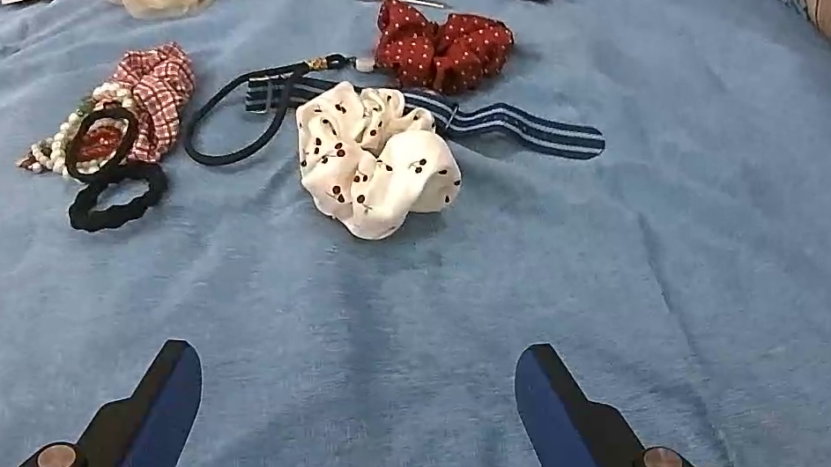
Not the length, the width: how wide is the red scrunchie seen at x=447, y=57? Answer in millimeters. 81 mm
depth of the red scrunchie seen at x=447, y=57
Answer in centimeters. 32.3 cm
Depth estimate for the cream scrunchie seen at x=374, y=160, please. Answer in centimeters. 24.2 cm
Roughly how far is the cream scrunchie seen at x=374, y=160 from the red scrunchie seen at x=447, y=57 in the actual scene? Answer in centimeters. 11.8 cm
